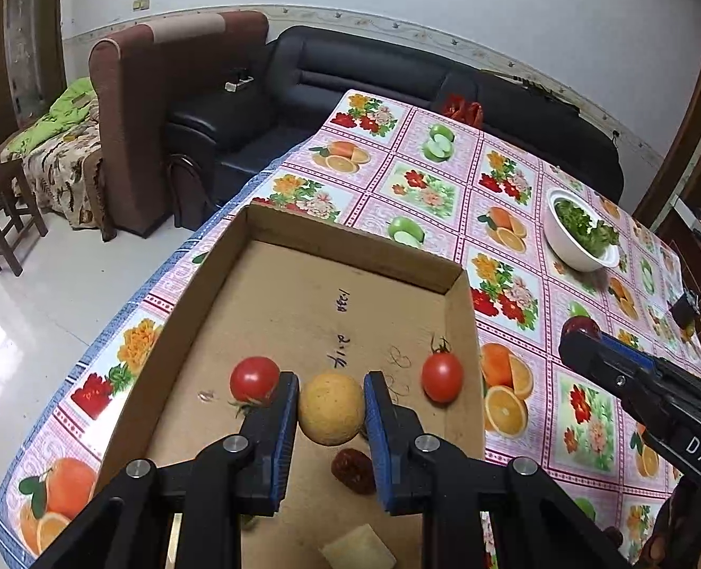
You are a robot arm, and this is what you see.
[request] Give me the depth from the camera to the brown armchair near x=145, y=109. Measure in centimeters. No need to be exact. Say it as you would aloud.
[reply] Ninety centimetres
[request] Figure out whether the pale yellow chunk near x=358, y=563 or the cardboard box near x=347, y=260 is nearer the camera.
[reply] The pale yellow chunk
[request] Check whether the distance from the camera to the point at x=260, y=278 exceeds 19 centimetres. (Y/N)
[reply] Y
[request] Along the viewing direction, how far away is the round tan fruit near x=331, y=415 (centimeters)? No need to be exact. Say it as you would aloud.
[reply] Ten centimetres
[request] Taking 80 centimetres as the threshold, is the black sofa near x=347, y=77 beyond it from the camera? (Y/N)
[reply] Y
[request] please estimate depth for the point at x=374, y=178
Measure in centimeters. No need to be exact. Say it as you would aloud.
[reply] Forty-one centimetres
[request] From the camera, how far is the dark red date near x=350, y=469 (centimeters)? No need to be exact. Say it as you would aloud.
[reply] Sixteen centimetres
